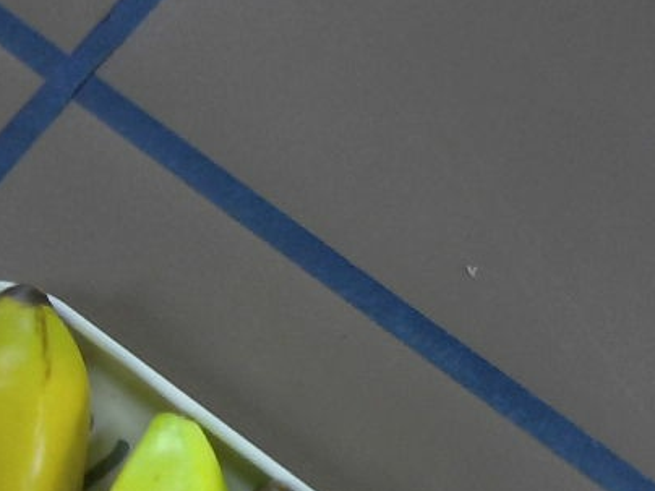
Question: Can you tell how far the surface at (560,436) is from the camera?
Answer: 20.1 centimetres

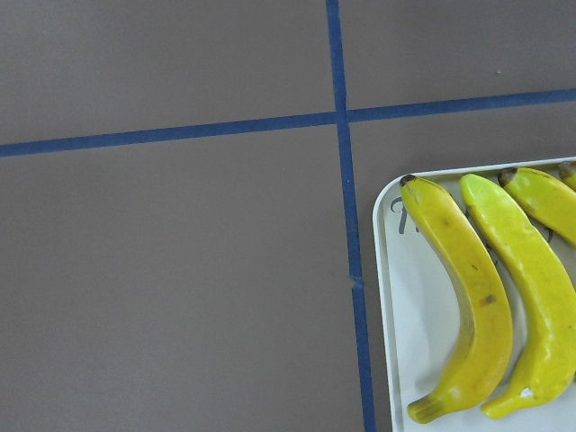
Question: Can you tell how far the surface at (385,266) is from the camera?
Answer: 33.9 centimetres

